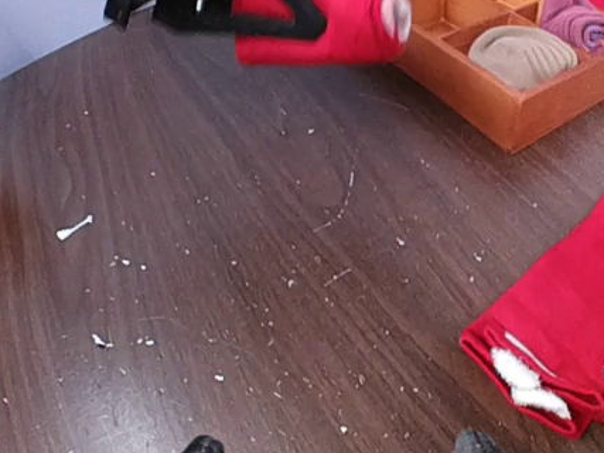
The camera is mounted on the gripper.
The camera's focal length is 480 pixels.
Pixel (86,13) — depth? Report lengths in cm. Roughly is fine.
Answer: 58 cm
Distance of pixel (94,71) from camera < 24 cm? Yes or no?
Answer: No
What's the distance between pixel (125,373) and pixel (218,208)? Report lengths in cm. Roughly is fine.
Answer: 13 cm
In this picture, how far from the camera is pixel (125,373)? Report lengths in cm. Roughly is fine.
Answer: 26 cm
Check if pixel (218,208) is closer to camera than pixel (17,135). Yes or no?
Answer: Yes
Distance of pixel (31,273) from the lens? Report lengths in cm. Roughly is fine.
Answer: 32 cm
